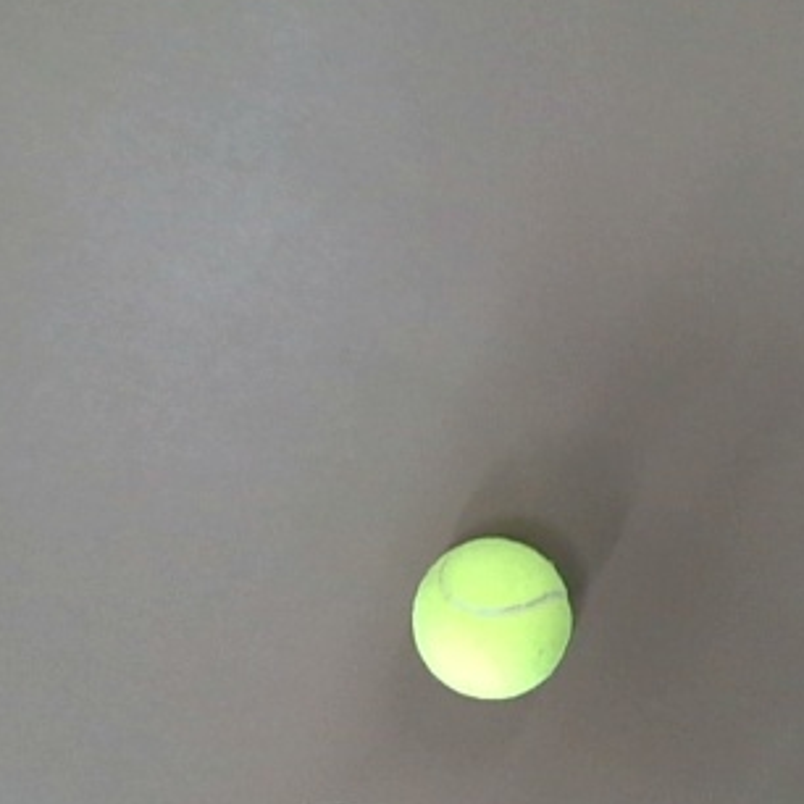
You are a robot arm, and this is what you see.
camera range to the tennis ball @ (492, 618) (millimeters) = 414
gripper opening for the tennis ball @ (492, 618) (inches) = 3
